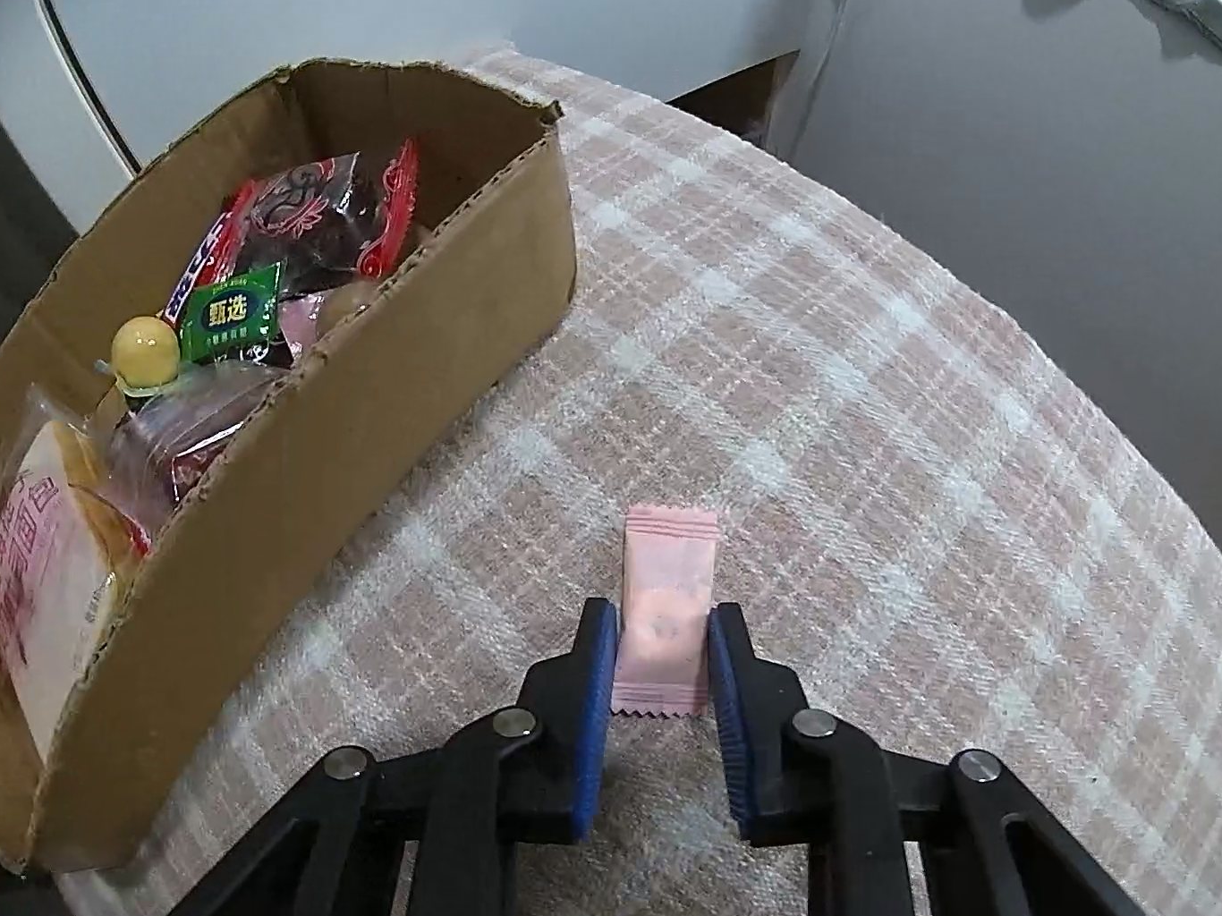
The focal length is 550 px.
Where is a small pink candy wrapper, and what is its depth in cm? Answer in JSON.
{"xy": [667, 585], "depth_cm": 12.6}
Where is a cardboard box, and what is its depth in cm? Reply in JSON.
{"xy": [488, 283], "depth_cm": 11.0}
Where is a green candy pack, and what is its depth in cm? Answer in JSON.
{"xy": [230, 315], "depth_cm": 12.6}
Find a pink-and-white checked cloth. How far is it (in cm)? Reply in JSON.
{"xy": [965, 561], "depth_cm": 13.2}
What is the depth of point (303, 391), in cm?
7.8
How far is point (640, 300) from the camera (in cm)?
16.1
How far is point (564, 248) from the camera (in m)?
0.132
